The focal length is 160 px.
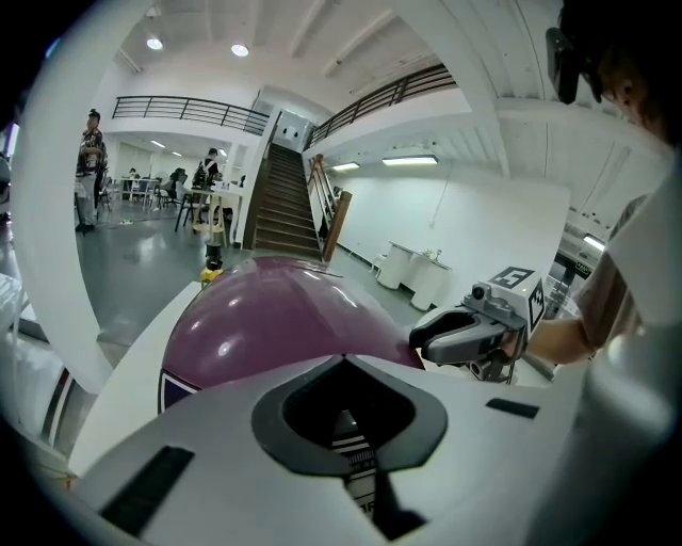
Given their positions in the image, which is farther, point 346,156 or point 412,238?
point 346,156

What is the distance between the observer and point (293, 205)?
336.6cm

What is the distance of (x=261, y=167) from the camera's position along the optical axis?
70.05 inches

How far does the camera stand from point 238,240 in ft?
6.767

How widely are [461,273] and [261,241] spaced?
319.4 cm

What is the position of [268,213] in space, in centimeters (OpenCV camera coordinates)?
(-137.7, -118.9, 280.3)

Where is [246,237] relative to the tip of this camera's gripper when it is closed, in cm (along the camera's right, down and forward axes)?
(-136.2, -61.7, 199.6)

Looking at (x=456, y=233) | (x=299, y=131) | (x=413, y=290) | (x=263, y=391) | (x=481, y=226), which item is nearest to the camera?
(x=263, y=391)

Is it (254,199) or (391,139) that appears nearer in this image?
(254,199)

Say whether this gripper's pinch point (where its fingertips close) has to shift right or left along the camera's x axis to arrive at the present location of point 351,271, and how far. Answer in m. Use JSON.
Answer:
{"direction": "right", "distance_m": 0.188}

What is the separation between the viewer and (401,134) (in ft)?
6.189

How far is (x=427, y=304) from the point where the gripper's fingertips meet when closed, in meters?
2.489

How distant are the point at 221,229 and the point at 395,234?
10.085 ft

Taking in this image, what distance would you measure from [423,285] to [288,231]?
2.484 metres

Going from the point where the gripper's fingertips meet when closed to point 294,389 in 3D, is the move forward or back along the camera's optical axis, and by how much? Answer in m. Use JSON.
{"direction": "back", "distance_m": 0.027}

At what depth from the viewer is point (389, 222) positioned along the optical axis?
3354 mm

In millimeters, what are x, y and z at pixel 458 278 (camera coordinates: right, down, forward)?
(1840, 43, 2175)

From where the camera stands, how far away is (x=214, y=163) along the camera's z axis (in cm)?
231.7

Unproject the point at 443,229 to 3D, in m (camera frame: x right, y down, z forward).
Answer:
(1.745, -0.783, 2.389)

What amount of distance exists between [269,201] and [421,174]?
3.139 metres

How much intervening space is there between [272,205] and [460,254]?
353.8 centimetres

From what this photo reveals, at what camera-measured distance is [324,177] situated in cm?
342.3

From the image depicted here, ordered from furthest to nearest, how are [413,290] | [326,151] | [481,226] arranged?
[326,151]
[413,290]
[481,226]

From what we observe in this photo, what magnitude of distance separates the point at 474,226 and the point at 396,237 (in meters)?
1.492

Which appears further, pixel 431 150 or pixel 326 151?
pixel 326 151

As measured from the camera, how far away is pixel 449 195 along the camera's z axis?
228.6 cm

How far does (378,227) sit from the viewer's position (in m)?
3.600
